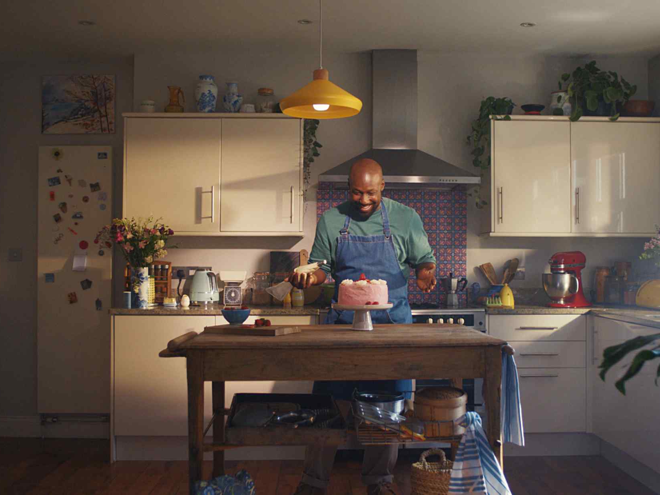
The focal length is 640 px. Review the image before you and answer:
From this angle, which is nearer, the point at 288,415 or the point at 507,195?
the point at 288,415

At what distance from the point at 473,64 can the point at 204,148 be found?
2.00 m

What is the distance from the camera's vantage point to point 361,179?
9.18 feet

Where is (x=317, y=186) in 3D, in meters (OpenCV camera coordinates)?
(-0.09, -0.43, 4.48)

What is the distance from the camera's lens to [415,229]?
3.02 m

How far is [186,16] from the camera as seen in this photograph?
3.81 m

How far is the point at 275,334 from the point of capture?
7.61 ft

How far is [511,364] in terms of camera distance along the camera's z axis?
7.57 feet

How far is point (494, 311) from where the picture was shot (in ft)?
12.9

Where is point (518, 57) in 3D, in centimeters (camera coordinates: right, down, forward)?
(134, -136, 455)

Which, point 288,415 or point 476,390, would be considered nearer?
point 288,415

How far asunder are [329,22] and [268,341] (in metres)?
2.40

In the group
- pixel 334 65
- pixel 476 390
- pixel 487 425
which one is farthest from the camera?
pixel 334 65

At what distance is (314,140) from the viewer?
437cm

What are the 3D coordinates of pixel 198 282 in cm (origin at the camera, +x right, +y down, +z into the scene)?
(-85, 23, 414)

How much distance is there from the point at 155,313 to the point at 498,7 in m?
2.69

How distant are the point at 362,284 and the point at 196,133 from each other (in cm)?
219

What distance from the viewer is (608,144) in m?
4.24

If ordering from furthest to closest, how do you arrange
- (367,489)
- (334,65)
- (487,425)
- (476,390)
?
(334,65)
(476,390)
(367,489)
(487,425)

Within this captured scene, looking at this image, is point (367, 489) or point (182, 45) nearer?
point (367, 489)

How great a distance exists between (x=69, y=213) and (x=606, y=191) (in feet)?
12.0

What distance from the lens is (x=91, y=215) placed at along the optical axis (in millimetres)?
4458

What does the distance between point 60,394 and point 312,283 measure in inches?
106
